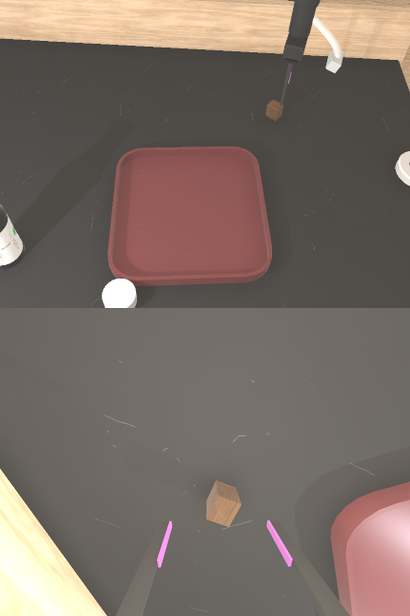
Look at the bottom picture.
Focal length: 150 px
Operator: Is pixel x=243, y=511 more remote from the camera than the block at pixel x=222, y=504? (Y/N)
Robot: Y
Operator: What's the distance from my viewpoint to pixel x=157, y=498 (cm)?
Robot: Looks like 18 centimeters.
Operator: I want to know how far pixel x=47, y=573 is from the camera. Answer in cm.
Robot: Approximately 19 centimeters.
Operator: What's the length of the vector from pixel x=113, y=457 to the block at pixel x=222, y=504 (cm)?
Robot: approx 13 centimeters
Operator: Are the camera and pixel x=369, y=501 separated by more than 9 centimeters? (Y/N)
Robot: Y
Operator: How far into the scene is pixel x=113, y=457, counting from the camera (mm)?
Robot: 167 millimeters or so.
